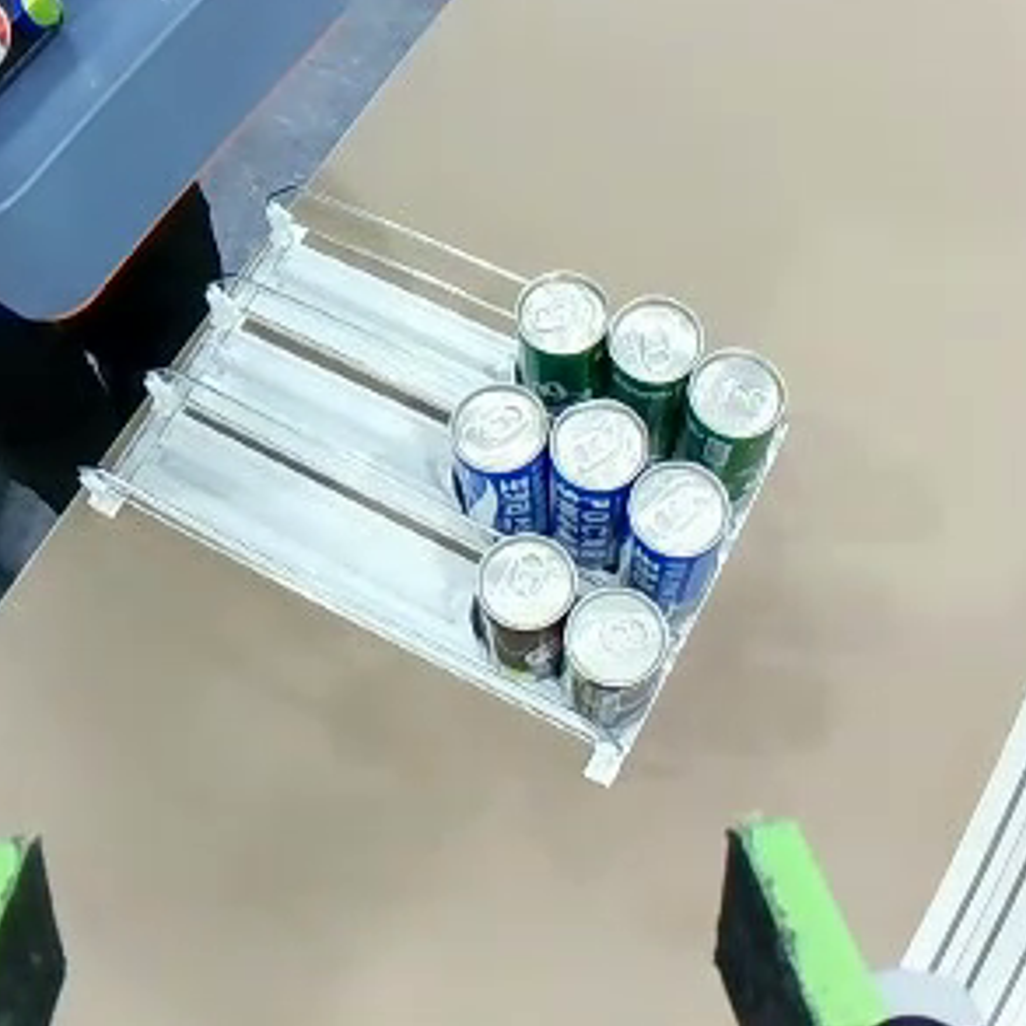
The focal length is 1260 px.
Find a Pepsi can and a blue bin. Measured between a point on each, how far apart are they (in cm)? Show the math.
Pepsi can: at (677, 513), depth ≈ 61.9 cm
Blue bin: at (141, 110), depth ≈ 56.4 cm
Gap in the image plane ≈ 32.2 cm
Depth gap = 61.9 - 56.4 = 5.5 cm
Total distance = √(gap in the image plane² + depth gap²) = √(32.2² + 5.5²) = 32.7 cm
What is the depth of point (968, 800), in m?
0.677
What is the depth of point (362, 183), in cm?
89.0
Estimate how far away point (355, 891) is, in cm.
70.3
